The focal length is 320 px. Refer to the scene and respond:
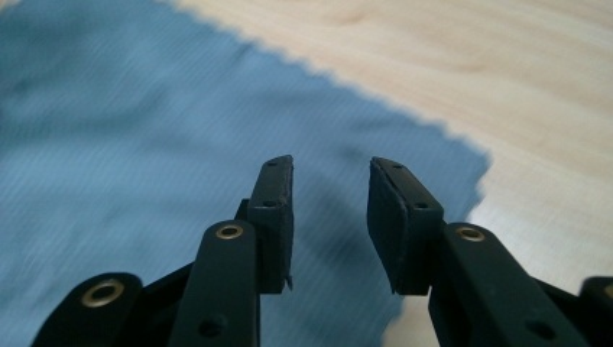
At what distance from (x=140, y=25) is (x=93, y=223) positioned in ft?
0.34

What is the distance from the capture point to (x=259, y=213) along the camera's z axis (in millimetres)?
73

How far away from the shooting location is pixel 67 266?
0.12 m

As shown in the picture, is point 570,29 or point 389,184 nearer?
point 389,184

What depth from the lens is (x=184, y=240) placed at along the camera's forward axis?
12.0 centimetres

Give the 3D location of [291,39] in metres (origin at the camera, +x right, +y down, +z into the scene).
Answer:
(-0.007, -0.067, 0.157)

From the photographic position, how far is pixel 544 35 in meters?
0.16

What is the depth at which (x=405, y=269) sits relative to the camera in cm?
7.4

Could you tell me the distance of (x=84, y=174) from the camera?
0.13m

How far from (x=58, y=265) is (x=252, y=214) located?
0.09 metres

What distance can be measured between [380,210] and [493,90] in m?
0.10

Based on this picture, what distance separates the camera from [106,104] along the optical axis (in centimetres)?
14.3

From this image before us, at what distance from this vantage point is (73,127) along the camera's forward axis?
0.14m

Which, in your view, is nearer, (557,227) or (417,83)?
(557,227)

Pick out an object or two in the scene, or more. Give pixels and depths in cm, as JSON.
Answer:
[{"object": "cloth", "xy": [109, 145], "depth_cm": 13.6}]

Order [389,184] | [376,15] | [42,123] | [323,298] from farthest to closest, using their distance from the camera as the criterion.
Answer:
[376,15], [42,123], [323,298], [389,184]

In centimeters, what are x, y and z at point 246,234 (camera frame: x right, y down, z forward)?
(-1.3, 1.3, 6.8)

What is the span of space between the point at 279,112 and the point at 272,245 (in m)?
0.08
